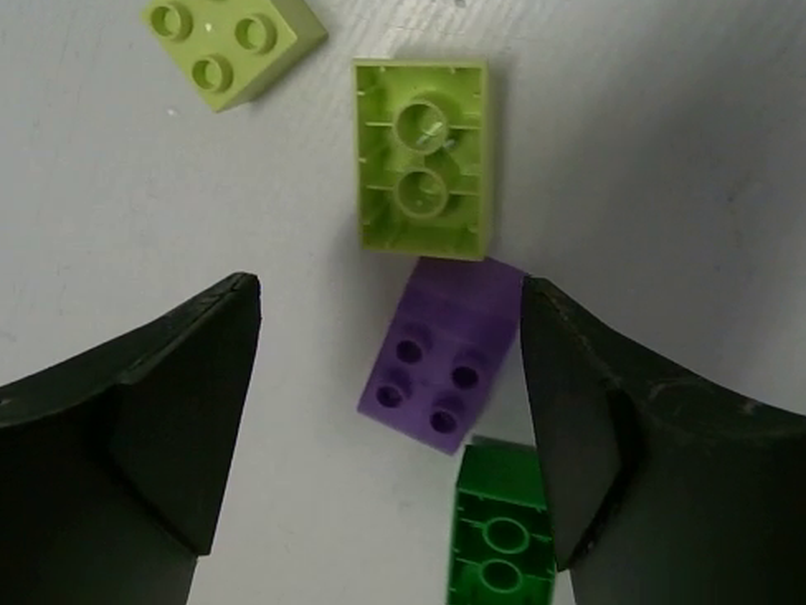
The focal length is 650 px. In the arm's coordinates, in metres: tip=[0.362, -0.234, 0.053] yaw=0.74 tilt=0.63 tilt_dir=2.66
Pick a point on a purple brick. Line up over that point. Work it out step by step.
Purple brick: pixel (453, 326)
Where the gripper would land: (403, 266)
Error right in the image ≈ 0.011 m
Error up in the image ≈ -0.019 m
Image right, in the arm's axes = (cos(yaw), sin(yaw)) = (cos(0.74), sin(0.74)) = (0.738, 0.674)
Image up, in the arm's axes = (-sin(yaw), cos(yaw)) = (-0.674, 0.738)
Move = error right · image right + error up · image up = 0.011 · (0.738, 0.674) + (-0.019) · (-0.674, 0.738) = (0.021, -0.007) m
Target = tip + move = (0.362, -0.234) + (0.021, -0.007) = (0.383, -0.241) m
Length of the move = √(0.021² + (-0.007)²) = 0.022 m
Lined up before the move (within 0.02 m)? 0.022 ≥ 0.02, so no
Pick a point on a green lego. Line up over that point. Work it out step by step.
Green lego: pixel (230, 19)
Where the gripper would land: (403, 266)
Error right in the image ≈ -0.044 m
Error up in the image ≈ 0.059 m
Image right, in the arm's axes = (cos(yaw), sin(yaw)) = (cos(0.74), sin(0.74)) = (0.738, 0.674)
Image up, in the arm's axes = (-sin(yaw), cos(yaw)) = (-0.674, 0.738)
Move = error right · image right + error up · image up = -0.044 · (0.738, 0.674) + 0.059 · (-0.674, 0.738) = (-0.072, 0.014) m
Target = tip + move = (0.362, -0.234) + (-0.072, 0.014) = (0.290, -0.220) m
Length of the move = √((-0.072)² + 0.014²) = 0.073 m
Lined up before the move (within 0.02 m)? 0.073 ≥ 0.02, so no
